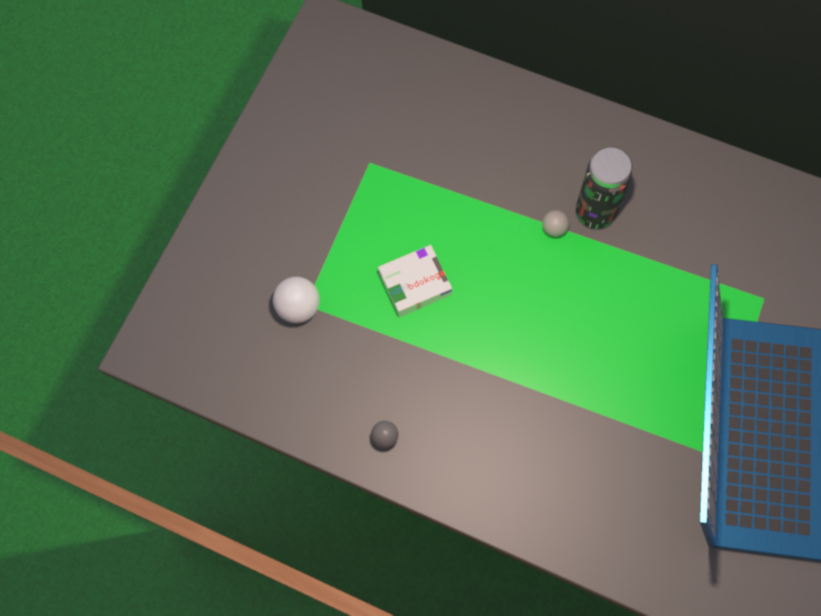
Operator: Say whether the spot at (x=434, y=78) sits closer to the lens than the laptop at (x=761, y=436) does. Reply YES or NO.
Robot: NO
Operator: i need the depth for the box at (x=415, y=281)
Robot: 4.9 ft
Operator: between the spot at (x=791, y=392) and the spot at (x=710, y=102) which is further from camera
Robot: the spot at (x=710, y=102)
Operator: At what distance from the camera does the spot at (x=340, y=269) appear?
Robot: 5.0 ft
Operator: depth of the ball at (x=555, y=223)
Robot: 4.9 ft
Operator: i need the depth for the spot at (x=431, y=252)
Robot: 4.9 ft
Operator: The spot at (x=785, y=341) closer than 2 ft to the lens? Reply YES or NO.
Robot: NO
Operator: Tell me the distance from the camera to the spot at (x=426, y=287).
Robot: 4.8 ft
